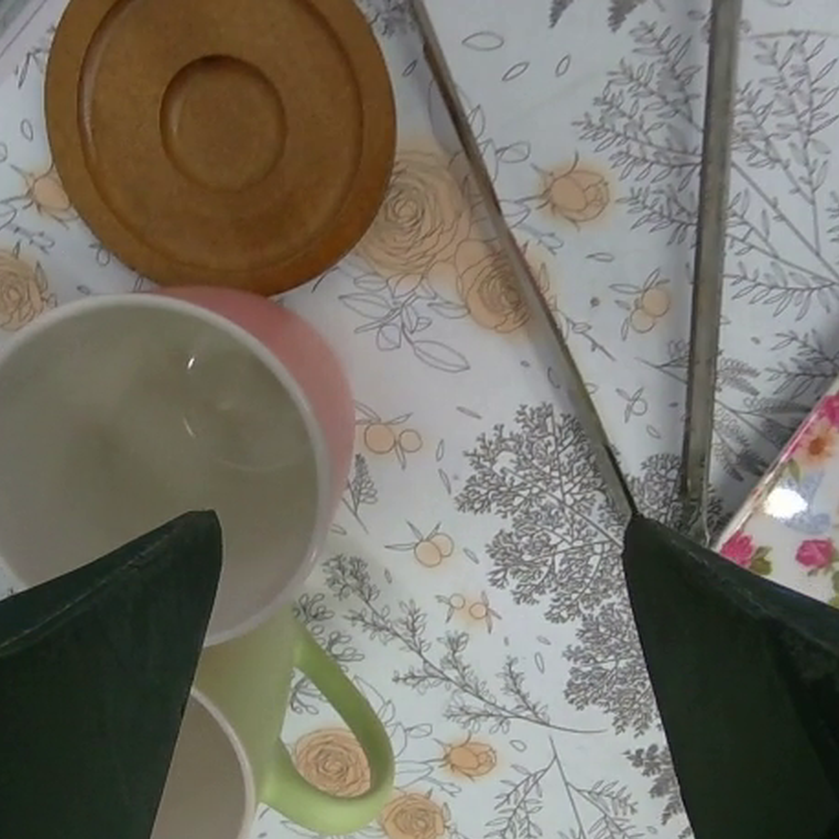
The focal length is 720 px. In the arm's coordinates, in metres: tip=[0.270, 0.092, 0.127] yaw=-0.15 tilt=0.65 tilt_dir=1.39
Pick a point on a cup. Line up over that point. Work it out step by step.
Cup: at (132, 411)
Where the gripper would land: (419, 427)
Error right in the picture ~ -0.091 m
Error up in the picture ~ 0.012 m
Picture right, in the arm's axes = (cos(yaw), sin(yaw)) = (cos(-0.15), sin(-0.15)) = (0.989, -0.149)
Picture up, in the arm's axes = (-sin(yaw), cos(yaw)) = (0.149, 0.989)
Move = error right * picture right + error up * picture up = -0.091 * (0.989, -0.149) + 0.012 * (0.149, 0.989) = (-0.088, 0.025) m
New position = tip + move = (0.270, 0.092) + (-0.088, 0.025) = (0.182, 0.117) m
Length of the move = sqrt((-0.088)**2 + 0.025**2) = 0.091 m
Lined up to begin with (within 0.02 m)? 0.091 >= 0.02, so no
